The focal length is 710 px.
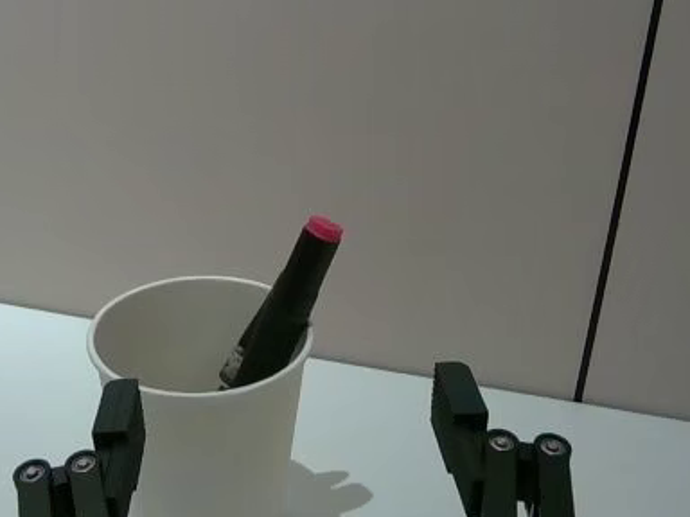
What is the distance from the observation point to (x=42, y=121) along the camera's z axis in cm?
43.5

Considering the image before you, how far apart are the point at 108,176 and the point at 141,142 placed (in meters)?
0.036

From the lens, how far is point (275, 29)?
38.2 cm

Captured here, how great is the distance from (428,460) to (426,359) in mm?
75

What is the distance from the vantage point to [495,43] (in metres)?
0.366

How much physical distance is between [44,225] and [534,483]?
0.412 meters

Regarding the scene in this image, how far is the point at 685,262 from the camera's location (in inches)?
15.80

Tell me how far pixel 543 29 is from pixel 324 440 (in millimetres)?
251

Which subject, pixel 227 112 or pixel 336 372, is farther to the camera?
pixel 336 372

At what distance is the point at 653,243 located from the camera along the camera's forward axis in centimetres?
40.0

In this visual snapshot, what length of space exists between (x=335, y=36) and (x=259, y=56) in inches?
1.77

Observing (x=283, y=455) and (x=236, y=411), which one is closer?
(x=236, y=411)

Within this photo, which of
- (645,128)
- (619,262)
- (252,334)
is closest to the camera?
(252,334)

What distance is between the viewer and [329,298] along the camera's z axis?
45.6cm

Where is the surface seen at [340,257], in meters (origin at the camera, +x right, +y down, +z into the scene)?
(-0.004, -0.001, 0.441)

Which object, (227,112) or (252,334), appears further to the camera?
(227,112)

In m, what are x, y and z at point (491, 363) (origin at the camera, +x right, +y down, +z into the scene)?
(0.089, 0.064, 0.455)

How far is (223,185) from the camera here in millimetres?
432

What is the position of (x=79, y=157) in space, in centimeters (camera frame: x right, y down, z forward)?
(-17.3, -6.6, 44.2)

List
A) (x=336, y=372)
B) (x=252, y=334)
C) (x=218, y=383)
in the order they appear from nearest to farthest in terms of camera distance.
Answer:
1. (x=252, y=334)
2. (x=218, y=383)
3. (x=336, y=372)

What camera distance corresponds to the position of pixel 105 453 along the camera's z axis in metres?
0.146

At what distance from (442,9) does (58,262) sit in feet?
1.013

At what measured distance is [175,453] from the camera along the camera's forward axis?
260 millimetres
